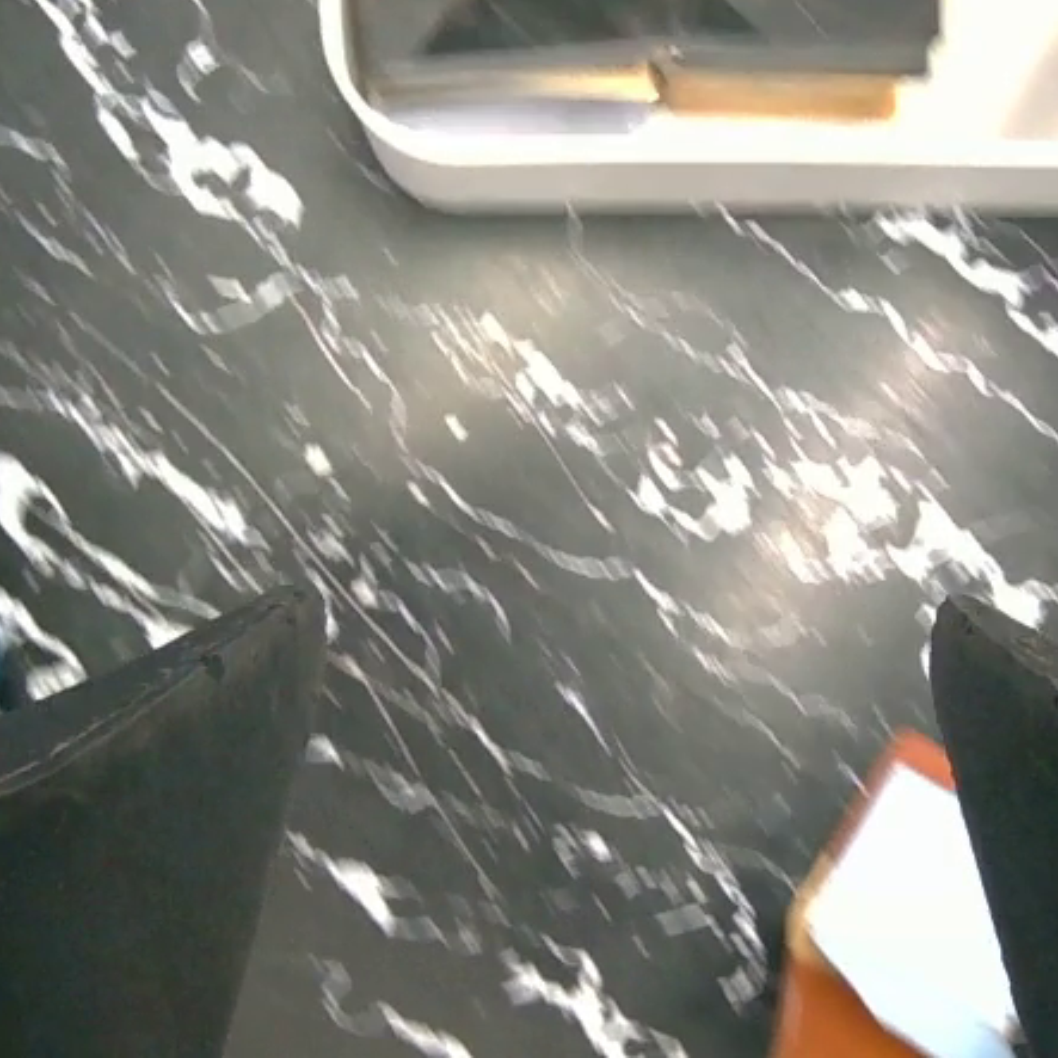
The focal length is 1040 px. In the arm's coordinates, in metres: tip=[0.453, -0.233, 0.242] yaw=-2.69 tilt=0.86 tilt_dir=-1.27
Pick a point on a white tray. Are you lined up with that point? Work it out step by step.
White tray: pixel (1025, 91)
Spot straight below the gripper: (523, 527)
Offset right in the image ≈ 0.191 m
Offset up in the image ≈ 0.164 m
Image right, in the arm's axes = (cos(yaw), sin(yaw)) = (cos(-2.69), sin(-2.69)) = (-0.900, -0.436)
Image up, in the arm's axes = (-sin(yaw), cos(yaw)) = (0.436, -0.900)
Move = offset right × image right + offset up × image up = 0.191 × (-0.900, -0.436) + 0.164 × (0.436, -0.900) = (-0.100, -0.231) m
Goal = tip + move = (0.453, -0.233) + (-0.100, -0.231) = (0.353, -0.464) m
Length of the move = √((-0.100)² + (-0.231)²) = 0.252 m
Lined up (within 0.02 m)? 0.252 ≥ 0.02, so no
